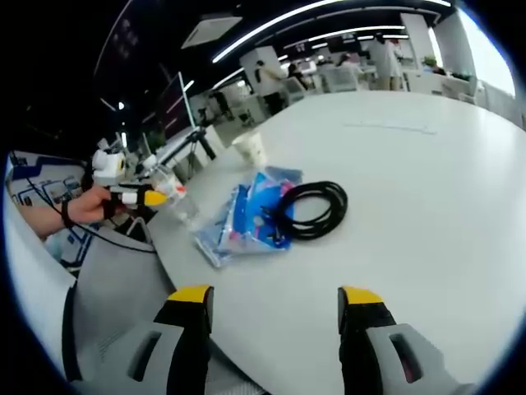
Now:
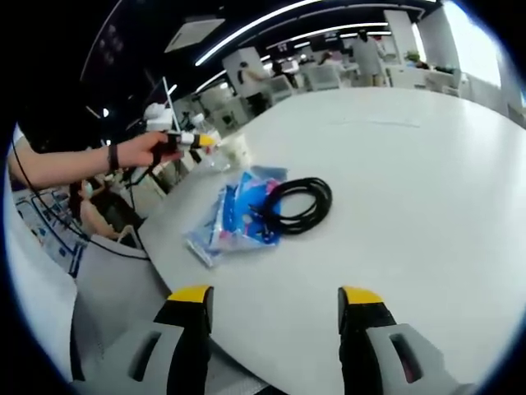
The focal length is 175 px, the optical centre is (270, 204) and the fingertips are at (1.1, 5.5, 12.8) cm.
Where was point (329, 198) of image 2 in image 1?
[345, 204]
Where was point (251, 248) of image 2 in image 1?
[261, 251]
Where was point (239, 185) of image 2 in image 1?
[252, 185]
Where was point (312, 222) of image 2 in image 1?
[326, 228]
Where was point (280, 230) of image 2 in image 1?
[292, 235]
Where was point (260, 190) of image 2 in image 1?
[274, 192]
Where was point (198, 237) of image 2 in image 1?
[207, 236]
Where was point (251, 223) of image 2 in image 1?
[262, 225]
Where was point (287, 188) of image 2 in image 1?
[301, 191]
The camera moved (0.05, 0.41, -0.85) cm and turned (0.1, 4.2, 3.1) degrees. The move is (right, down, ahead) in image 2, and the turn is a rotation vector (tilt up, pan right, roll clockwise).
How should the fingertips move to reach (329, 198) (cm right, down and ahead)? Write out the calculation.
Match in image 1: (345, 204)
Lens distortion: small
With the camera's turn undone = (345, 204) rotated by (-0.1, -4.2, -3.1) degrees = (330, 201)
Parallax in y = 201 − 198 = 3 px, too small to triangulate
Depth ≈ 24.2 cm
Right of the camera ≈ 8.5 cm
Down from the camera ≈ -0.9 cm
Offset = (right, down, depth) − fingertips = (8.5, -0.9, 24.2) − (1.1, 5.5, 12.8) = (7.4, -6.4, 11.4) cm
Is that point where the fingertips would close? no
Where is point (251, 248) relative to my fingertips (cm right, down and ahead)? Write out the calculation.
Match in image 1: (261, 251)
Lens distortion: small
With the camera's turn undone = (261, 251) rotated by (-0.1, -4.2, -3.1) degrees = (251, 252)
Parallax in y = 252 − 248 = 4 px, too small to triangulate
Depth ≈ 22.8 cm
Right of the camera = (x − centre x) × depth ÷ focal length = (251 − 270) × 22.8 ÷ 175 = -2.5 cm
Down from the camera = (y − centre y) × depth ÷ focal length = (248 − 204) × 22.8 ÷ 175 = 5.7 cm
Offset = (right, down, depth) − fingertips = (-2.5, 5.7, 22.8) − (1.1, 5.5, 12.8) = (-3.6, 0.2, 10.0) cm
Is that point where the fingertips would close? no
